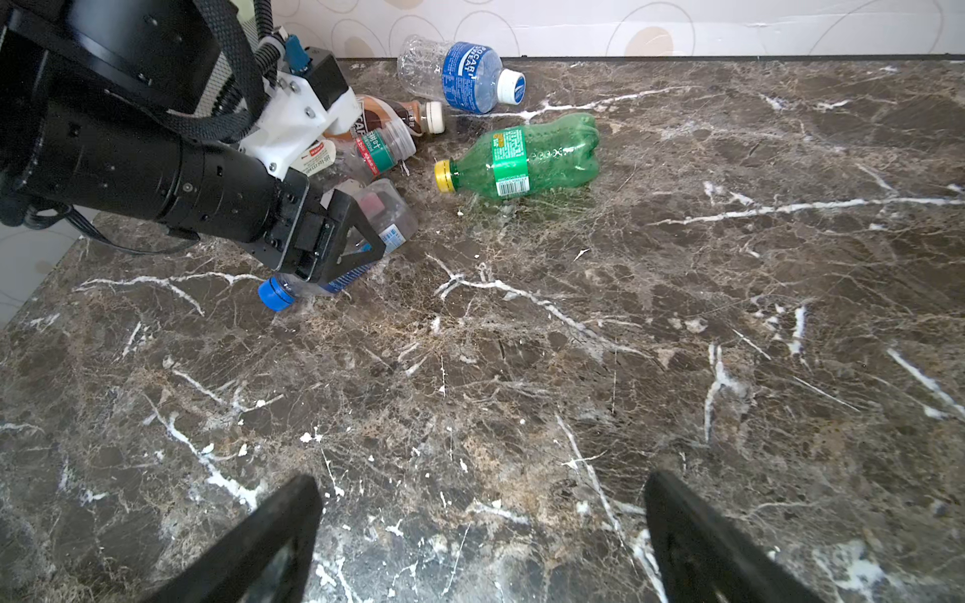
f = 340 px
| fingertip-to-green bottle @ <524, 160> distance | 10.9 inches. |
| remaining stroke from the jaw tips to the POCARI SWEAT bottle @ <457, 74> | 15.2 inches. |
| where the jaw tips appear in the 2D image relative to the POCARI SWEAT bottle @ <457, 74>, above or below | Below. |
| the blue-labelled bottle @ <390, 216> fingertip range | 11.6 inches. |
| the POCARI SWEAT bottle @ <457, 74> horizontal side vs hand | Left. |
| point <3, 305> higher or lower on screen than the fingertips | Higher. |
